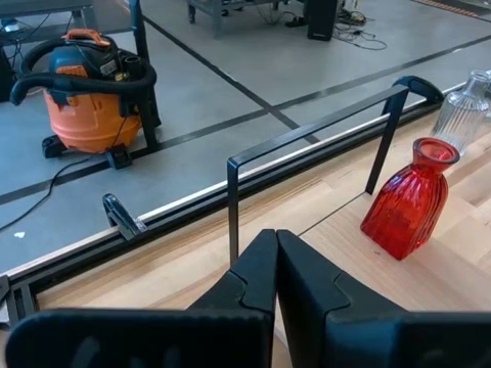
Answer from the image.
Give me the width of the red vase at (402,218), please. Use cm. Somewhere near 5.4 cm.
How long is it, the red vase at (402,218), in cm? Somewhere around 11.6 cm.
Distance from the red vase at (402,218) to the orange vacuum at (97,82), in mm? Close to 1570 mm.
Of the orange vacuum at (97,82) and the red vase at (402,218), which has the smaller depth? Looks like the red vase.
